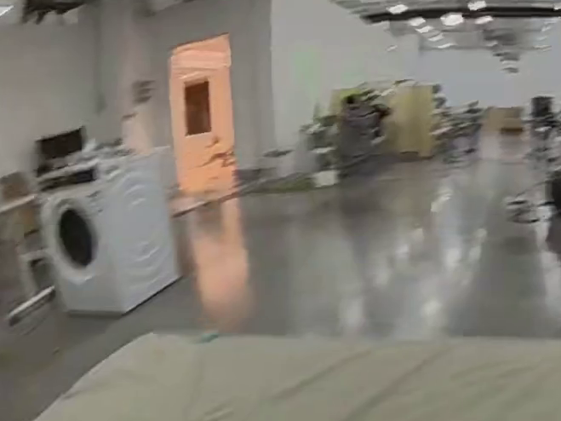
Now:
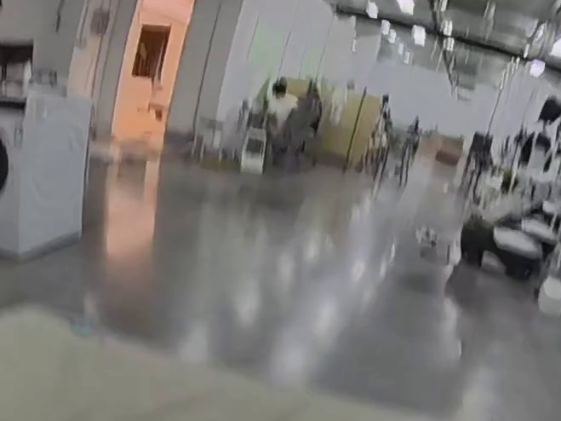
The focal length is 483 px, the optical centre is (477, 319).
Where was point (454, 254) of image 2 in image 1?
[543, 212]
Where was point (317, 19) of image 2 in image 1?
[349, 31]
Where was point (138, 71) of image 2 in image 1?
[190, 126]
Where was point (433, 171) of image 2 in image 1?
[502, 145]
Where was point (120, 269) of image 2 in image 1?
[222, 305]
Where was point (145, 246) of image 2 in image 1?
[242, 280]
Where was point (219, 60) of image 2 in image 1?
[267, 94]
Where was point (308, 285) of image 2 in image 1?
[408, 275]
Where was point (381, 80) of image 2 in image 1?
[428, 71]
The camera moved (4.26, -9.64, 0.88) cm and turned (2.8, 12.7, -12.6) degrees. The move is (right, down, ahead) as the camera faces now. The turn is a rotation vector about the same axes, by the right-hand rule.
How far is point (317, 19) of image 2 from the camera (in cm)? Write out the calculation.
Match in image 1: (349, 31)
Lens distortion: too large to triangulate
Depth by eye ≈ 595.7 cm
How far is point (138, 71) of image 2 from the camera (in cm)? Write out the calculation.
Match in image 1: (190, 126)
Lens distortion: too large to triangulate
Depth by eye ≈ 511.5 cm
